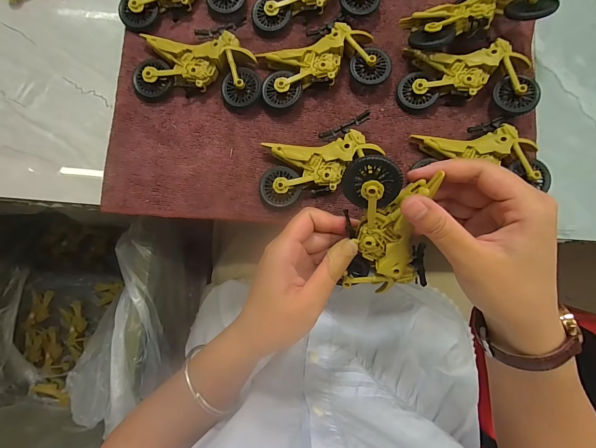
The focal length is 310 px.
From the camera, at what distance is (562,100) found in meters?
0.292

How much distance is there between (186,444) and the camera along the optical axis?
227mm

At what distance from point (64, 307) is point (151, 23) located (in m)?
0.666

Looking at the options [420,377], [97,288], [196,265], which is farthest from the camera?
[97,288]

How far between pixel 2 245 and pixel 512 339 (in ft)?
2.646

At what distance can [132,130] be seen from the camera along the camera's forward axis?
0.283 meters

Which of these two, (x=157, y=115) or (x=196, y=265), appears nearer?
(x=157, y=115)

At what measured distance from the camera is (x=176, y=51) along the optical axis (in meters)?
0.271

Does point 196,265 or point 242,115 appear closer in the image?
point 242,115

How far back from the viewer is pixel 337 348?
13.68 inches

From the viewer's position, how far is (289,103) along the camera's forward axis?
0.935 ft

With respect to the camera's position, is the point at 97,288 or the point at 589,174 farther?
the point at 97,288

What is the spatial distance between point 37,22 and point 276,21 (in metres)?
0.238

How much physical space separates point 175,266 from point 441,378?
1.302 ft

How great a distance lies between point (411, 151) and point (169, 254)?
0.353m

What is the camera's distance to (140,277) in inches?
14.86

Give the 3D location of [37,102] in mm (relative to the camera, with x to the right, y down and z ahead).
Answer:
(-251, -117, 294)

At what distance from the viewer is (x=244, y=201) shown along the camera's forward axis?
0.278 metres

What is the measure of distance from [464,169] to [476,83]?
0.434 ft

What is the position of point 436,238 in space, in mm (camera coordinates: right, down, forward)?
(84, 9, 185)

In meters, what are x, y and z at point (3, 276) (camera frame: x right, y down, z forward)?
(-0.590, 0.105, 0.612)

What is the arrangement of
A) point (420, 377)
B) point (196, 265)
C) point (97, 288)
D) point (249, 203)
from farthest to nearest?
1. point (97, 288)
2. point (196, 265)
3. point (420, 377)
4. point (249, 203)

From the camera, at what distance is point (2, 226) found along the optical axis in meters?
0.574
